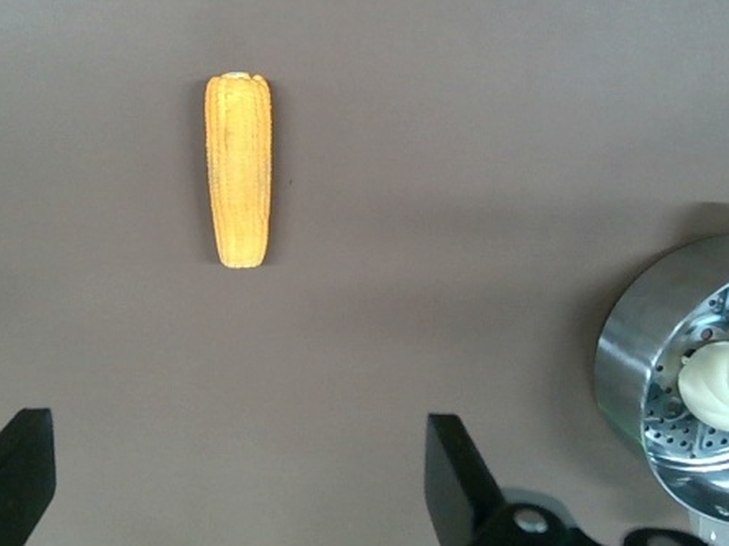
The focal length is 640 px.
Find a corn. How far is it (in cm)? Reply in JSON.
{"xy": [238, 105], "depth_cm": 47.6}
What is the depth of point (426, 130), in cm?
52.9
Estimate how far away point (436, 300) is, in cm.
56.2
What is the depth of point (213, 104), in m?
0.48
